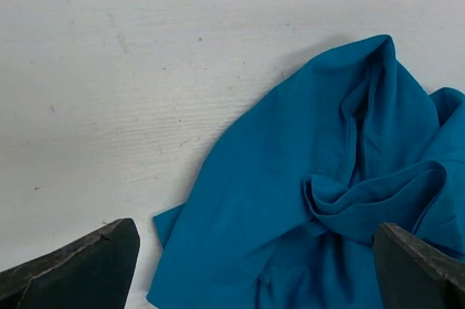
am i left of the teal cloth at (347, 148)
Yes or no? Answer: yes
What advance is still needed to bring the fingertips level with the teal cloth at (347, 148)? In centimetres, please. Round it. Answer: 14 centimetres in the pointing direction.
